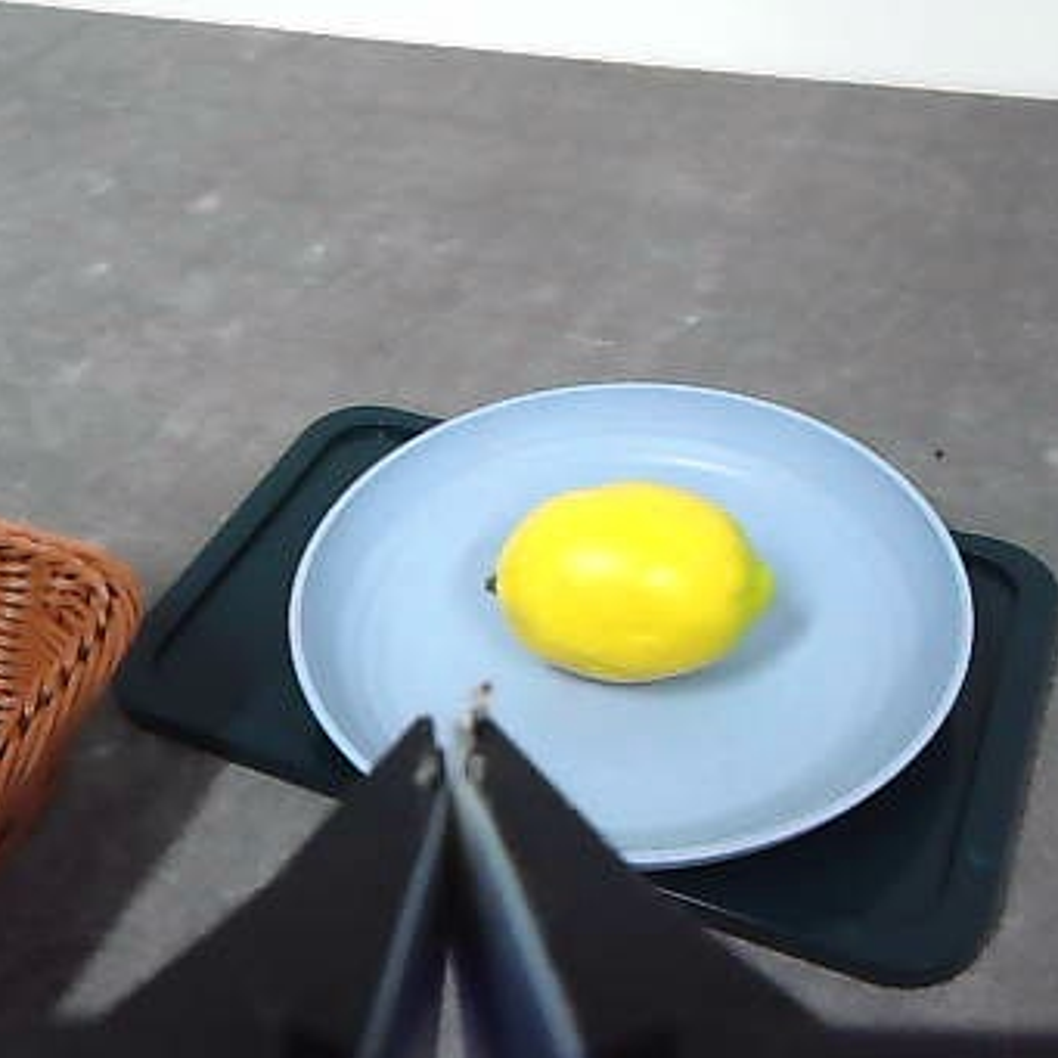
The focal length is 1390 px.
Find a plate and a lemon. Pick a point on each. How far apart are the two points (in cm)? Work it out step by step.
Plate: pixel (851, 671), depth ≈ 41.1 cm
Lemon: pixel (631, 584), depth ≈ 38.5 cm
Offset in the image plane ≈ 7.3 cm
Depth offset = 41.1 - 38.5 = 2.6 cm
Straight-line distance = √(offset in the image plane² + depth offset²) = √(7.3² + 2.6²) = 7.7 cm
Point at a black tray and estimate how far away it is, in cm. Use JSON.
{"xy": [926, 873], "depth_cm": 36.5}
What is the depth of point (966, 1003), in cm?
34.3
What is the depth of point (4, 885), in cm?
39.6
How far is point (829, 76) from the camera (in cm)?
74.3
